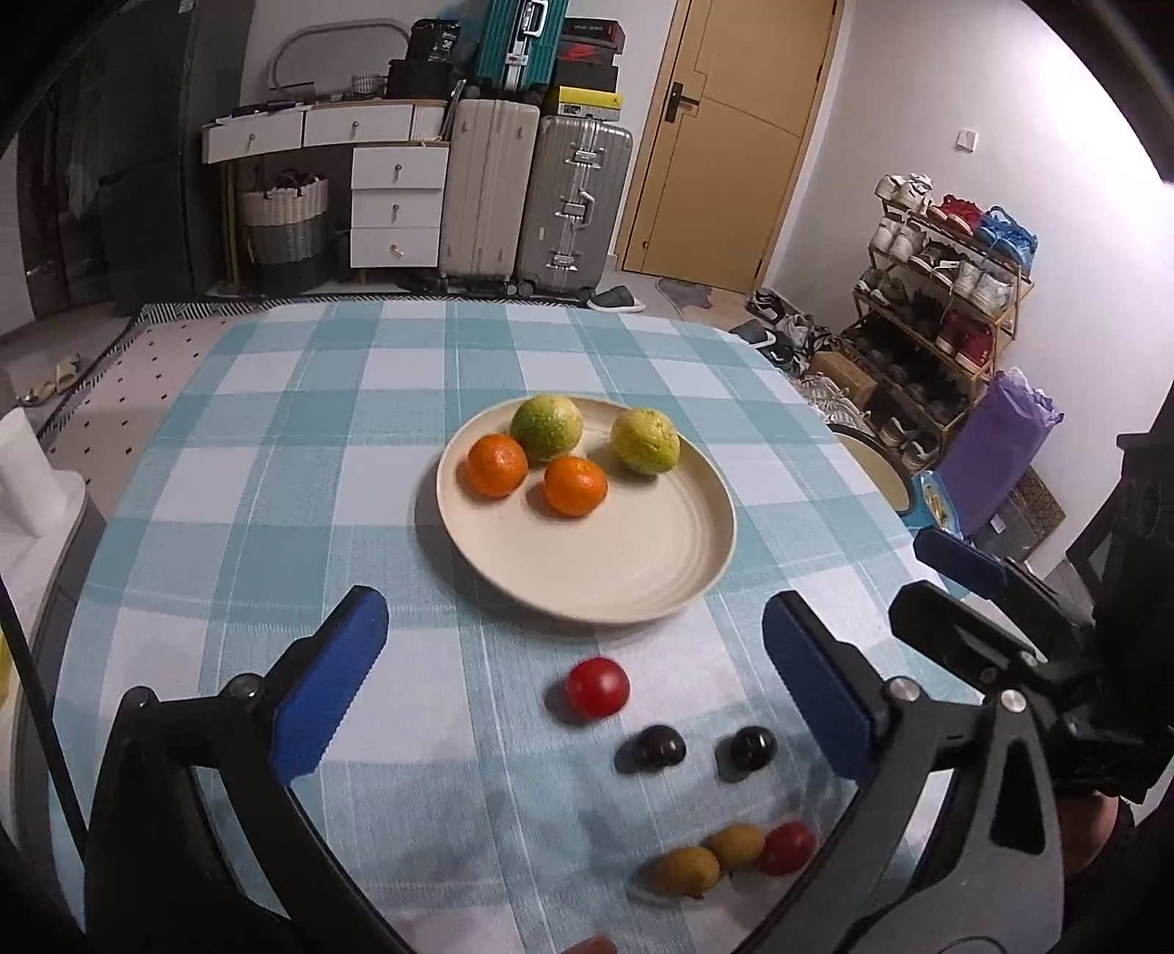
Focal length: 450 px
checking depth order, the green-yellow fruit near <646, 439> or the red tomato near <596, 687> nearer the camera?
The red tomato
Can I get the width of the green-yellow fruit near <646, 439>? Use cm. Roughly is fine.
About 5 centimetres
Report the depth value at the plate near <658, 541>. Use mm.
About 308 millimetres
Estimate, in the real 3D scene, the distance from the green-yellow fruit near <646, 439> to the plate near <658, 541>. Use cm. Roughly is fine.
About 8 centimetres
